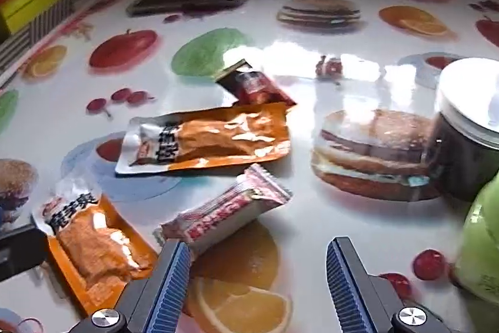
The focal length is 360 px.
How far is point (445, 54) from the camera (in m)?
0.29
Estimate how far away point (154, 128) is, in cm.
26.3
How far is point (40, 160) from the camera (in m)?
0.27
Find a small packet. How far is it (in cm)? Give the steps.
Position in the image: (231, 136)
Edges: (122, 148), (287, 130)
Size in the image = sqrt((287 - 122)^2 + (148 - 130)^2) = 166 px
Real size ≈ 12.0 cm
Depth = focal length * real size / size in the image = 360 * 12.0 / 166 = 26.0 cm
